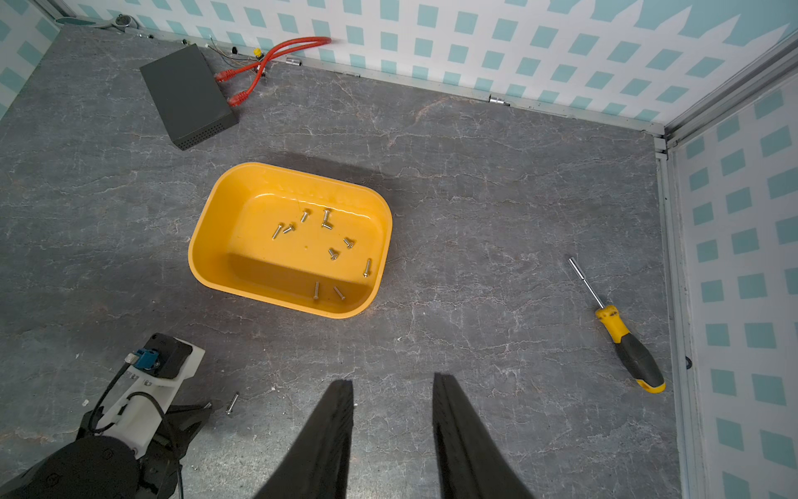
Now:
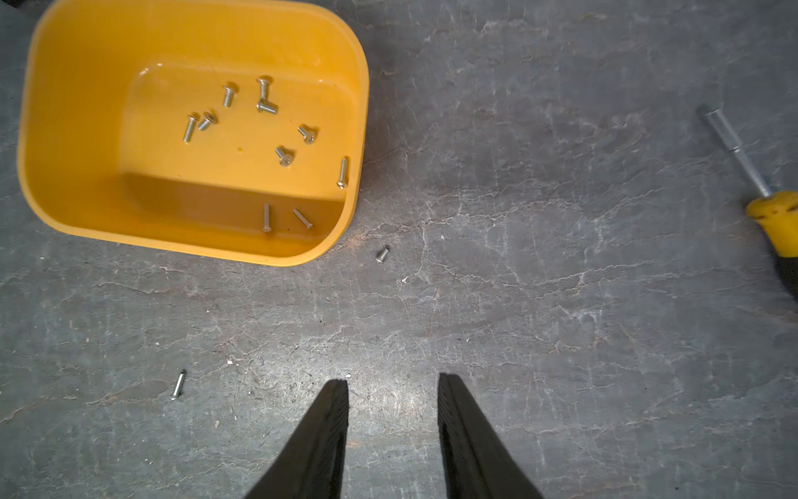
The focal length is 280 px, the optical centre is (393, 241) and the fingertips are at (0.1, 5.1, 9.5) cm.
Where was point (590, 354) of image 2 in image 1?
[514, 399]
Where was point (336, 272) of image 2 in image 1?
[355, 329]
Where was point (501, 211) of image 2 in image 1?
[459, 300]
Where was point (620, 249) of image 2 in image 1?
[528, 331]
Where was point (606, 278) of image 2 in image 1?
[521, 349]
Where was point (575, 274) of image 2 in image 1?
[503, 344]
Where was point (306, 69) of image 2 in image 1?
[353, 208]
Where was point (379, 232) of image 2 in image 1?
[385, 306]
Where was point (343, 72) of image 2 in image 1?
[374, 213]
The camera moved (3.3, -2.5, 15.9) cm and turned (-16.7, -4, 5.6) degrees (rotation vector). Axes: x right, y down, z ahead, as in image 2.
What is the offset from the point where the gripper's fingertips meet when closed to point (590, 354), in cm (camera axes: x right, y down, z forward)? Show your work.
Match in image 1: (514, 399)
Lens distortion: small, but non-square pixels can throw off triangulation
Depth by eye ≈ 23.8 cm
Right of the camera ≈ 16.9 cm
Down from the camera ≈ 9.0 cm
From the fingertips = (right, down, depth) - fingertips = (16.9, 9.0, 23.8) - (0.1, 5.1, 9.5) = (16.8, 3.9, 14.3) cm
If I closed now, would that point be between the fingertips? no
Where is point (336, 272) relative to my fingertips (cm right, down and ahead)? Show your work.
Match in image 1: (355, 329)
Lens distortion: small
Corrected for the turn = (355, 329) rotated by (16.7, 4, -5.6) degrees = (381, 247)
Disparity in x = 381 - 336 = 45 px
Pixels from centre = 381 - 393 = -12 px
Depth = (focal length * move right - pixels from centre * move ahead) / disparity = (280 * 3.3 - (-12) * 15.9) / 45 = (924 - (-190.8)) / 45 = 1114.8 / 45 = 24.8 cm
Right of the camera ≈ -5.1 cm
Down from the camera ≈ 2.5 cm
From the fingertips = (right, down, depth) - fingertips = (-5.1, 2.5, 24.8) - (0.1, 5.1, 9.5) = (-5.2, -2.6, 15.3) cm
If I closed now, would that point be between the fingertips? no
